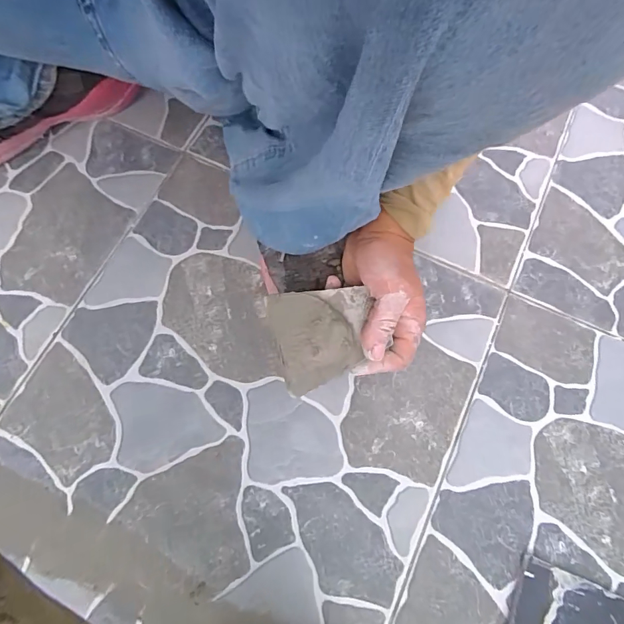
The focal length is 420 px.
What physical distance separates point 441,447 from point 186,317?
28.2cm

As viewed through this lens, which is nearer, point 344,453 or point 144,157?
point 344,453

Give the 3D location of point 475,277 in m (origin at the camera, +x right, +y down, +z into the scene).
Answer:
(0.177, -0.037, 0.452)

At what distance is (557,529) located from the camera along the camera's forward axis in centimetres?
37.6

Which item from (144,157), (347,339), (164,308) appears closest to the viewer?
(347,339)

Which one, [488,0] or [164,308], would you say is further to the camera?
[164,308]

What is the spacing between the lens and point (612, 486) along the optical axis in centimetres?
38.8

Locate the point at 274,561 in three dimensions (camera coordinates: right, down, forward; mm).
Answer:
(-33, 217, 363)

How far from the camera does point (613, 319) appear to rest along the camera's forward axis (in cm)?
44.0

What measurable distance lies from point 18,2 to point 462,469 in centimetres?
50.8

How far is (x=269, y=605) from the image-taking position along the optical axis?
0.353 metres

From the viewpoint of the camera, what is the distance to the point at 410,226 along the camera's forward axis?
13.35 inches

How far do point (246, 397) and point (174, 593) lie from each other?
0.172 meters

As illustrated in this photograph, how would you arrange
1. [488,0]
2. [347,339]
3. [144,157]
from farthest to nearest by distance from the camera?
[144,157], [347,339], [488,0]

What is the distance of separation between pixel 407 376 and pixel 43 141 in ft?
1.640

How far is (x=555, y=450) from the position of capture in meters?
0.399

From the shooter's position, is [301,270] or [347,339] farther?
[301,270]

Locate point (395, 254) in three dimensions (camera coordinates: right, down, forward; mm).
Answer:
(67, -46, 337)

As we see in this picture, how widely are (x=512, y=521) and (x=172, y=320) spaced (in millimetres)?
373

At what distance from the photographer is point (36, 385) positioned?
1.334 feet

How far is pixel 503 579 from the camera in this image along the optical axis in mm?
363

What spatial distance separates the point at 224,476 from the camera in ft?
1.258

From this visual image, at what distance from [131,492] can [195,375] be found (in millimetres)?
118
